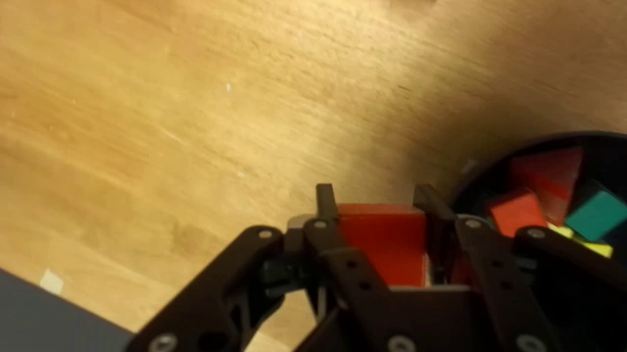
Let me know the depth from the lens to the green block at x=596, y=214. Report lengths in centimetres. 24.8 cm
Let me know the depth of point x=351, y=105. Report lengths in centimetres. 29.0 cm
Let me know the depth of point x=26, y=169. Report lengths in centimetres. 34.7 cm
